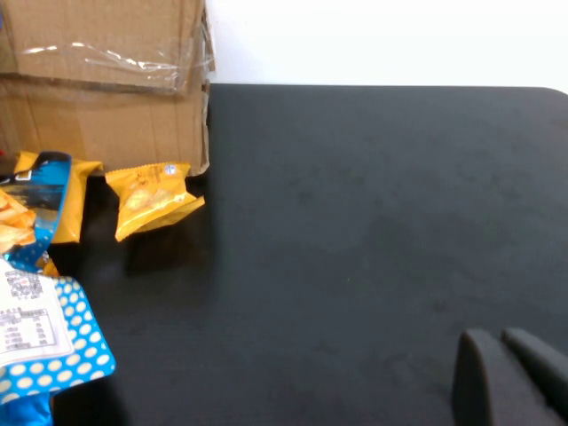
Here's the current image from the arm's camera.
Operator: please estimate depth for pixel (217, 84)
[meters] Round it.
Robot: About 0.62 m.
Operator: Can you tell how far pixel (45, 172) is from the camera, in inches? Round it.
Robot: Maybe 16 in.
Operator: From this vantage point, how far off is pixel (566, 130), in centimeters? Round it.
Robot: Estimated at 63 cm.
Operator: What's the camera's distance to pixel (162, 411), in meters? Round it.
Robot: 0.32 m, roughly.
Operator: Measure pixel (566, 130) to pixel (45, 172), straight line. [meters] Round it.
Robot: Close to 0.56 m.
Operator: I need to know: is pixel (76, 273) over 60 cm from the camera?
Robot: no
